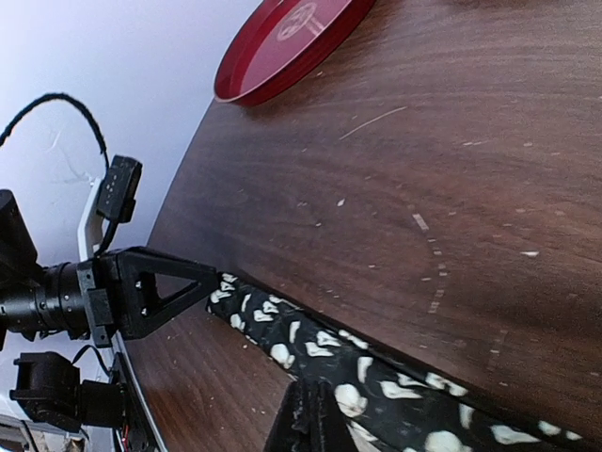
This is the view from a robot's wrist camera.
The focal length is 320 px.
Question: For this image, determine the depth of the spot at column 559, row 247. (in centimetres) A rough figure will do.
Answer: It's roughly 11 centimetres from the lens.

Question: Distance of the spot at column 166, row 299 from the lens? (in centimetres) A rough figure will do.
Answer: Maybe 25 centimetres.

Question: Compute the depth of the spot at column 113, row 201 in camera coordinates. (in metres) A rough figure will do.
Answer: It's about 0.22 metres away.

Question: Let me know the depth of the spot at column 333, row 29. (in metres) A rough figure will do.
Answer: Estimated at 0.26 metres.

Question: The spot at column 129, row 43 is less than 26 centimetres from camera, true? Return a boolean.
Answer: false

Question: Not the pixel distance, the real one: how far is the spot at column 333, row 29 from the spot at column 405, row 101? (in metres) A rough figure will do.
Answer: Best guess: 0.13 metres.

